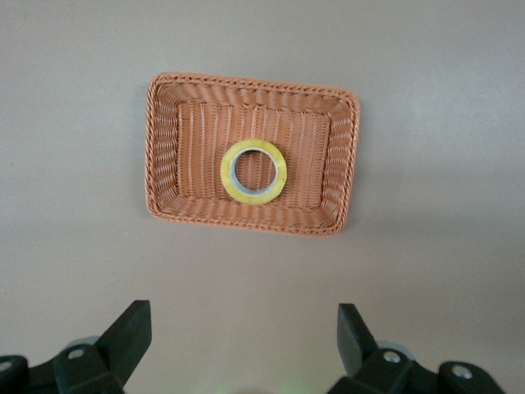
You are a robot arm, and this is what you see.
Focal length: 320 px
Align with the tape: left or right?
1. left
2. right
1. left
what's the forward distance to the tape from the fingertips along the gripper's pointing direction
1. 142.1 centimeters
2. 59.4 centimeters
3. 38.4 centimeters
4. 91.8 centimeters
3. 38.4 centimeters
